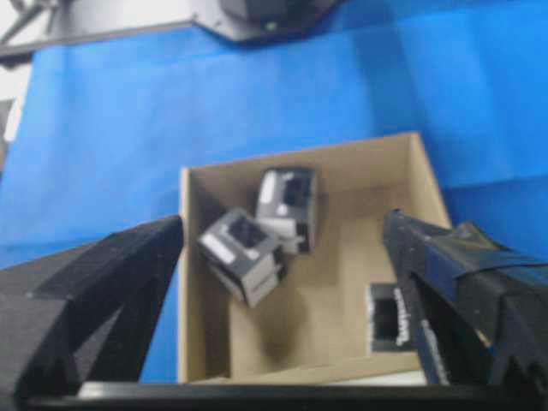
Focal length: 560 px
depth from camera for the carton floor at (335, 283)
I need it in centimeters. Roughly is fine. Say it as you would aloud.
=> Fifty centimetres
